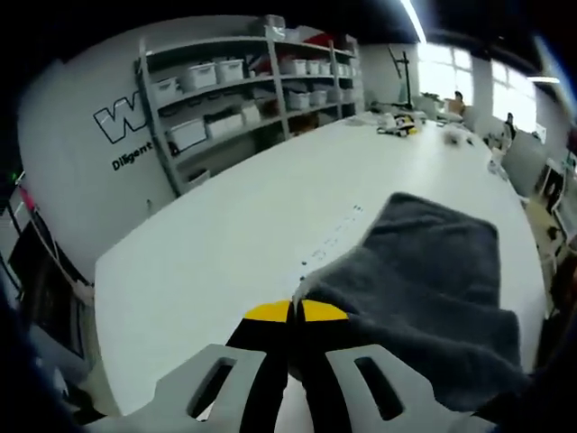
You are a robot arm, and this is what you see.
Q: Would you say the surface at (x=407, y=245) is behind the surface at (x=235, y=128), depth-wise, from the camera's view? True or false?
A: False
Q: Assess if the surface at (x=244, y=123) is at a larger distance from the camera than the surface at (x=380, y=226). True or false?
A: True
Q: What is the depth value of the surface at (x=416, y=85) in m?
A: It's roughly 3.39 m from the lens.
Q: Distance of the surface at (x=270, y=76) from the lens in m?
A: I'd estimate 1.81 m.
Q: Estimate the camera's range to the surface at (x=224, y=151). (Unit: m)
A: 2.48 m from the camera.
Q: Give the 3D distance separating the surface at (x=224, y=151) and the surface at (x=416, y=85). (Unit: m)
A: I'd say 5.12 m.
